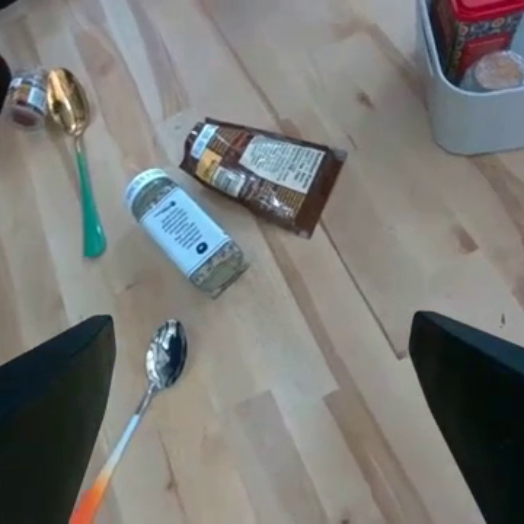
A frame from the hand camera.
Which 3D move takes the red-lidded container at (475,24) to the brown packet at (271,169), stated as camera left/right, up/down and forward/back distances? In centimeters, please.
Answer: 12.5 centimetres left, 7.9 centimetres down, 8.4 centimetres forward.
width of the small spice jar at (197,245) less than 9.7 centimetres?
Answer: Yes.
The small spice jar stays where it is. Does the red-lidded container at (475,24) need to be moved left or right to reach it?
Answer: Left.
